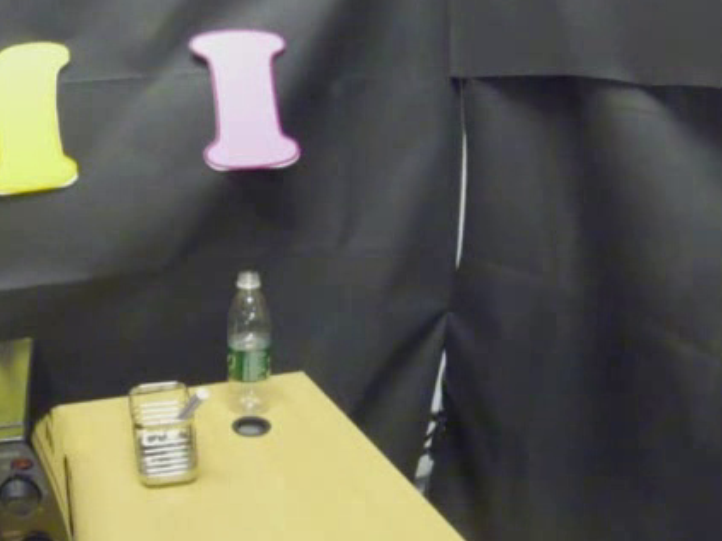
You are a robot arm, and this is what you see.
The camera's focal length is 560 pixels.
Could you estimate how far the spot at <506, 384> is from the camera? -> 109 centimetres
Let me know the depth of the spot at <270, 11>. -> 92 centimetres
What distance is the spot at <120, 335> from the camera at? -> 87 centimetres
